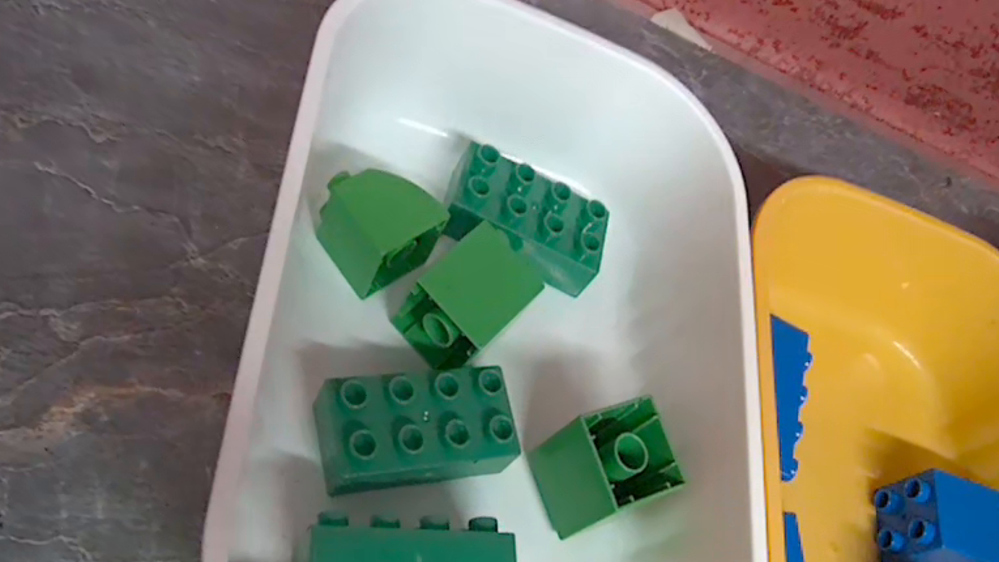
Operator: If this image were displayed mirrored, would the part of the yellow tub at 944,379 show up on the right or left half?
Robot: Left
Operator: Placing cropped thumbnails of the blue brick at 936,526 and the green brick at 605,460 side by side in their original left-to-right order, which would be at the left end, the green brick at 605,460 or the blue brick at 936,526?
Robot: The green brick
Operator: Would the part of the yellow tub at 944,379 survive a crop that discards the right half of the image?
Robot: No
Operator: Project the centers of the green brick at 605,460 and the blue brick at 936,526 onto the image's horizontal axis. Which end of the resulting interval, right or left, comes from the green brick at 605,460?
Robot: Left
